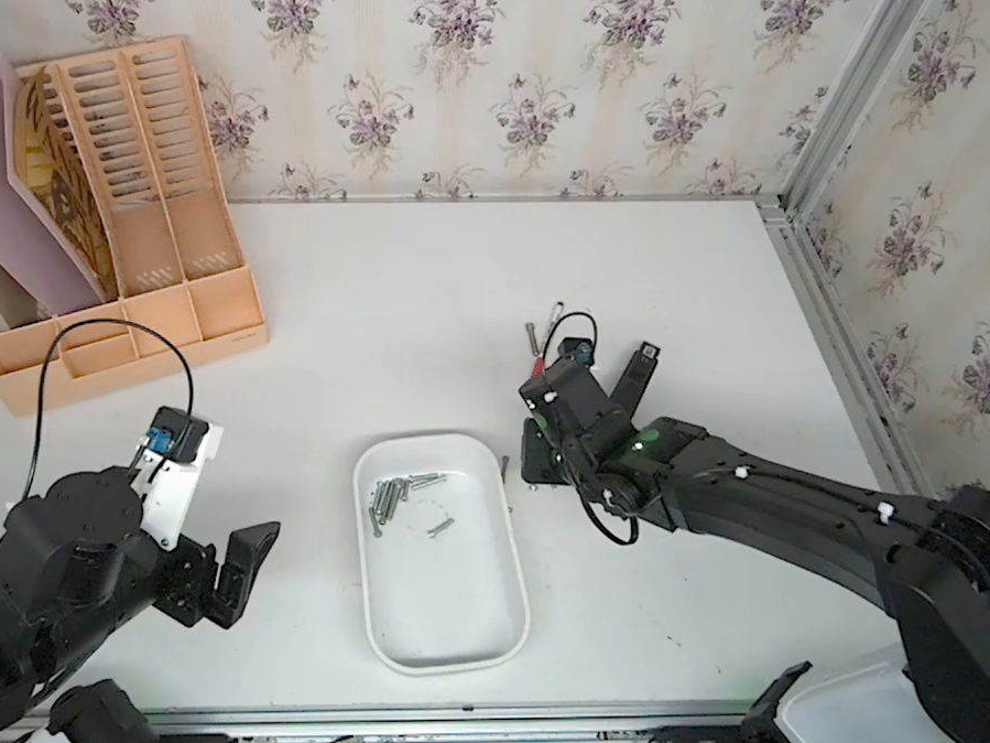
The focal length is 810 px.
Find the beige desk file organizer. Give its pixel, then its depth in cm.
(123, 142), 111.2 cm
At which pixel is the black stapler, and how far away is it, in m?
(629, 391), 0.988 m
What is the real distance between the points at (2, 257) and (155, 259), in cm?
26.9
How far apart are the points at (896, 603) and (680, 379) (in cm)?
58.6
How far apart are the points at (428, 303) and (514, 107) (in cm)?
31.3
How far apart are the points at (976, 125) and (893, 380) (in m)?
0.342
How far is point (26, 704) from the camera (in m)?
0.459
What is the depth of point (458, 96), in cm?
114.3
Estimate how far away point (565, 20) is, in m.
1.062
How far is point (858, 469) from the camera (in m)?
0.959
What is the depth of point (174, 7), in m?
1.045
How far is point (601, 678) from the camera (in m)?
0.816
